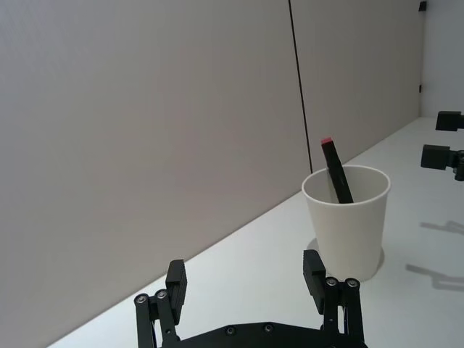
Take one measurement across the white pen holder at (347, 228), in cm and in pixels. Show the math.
True span ~ 7.1 cm
Opposite edges: (312, 222), (383, 222)
Apparent span = 383 - 312 = 71 px
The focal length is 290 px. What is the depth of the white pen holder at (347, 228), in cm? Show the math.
Depth = focal length * true span / apparent span = 290 * 7.1 / 71 = 29.0 cm
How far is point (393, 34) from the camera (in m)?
0.619
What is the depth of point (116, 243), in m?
0.359
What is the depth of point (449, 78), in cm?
67.2
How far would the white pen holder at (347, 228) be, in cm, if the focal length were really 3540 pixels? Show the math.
Depth = focal length * true span / apparent span = 3540 * 7.1 / 71 = 354.0 cm
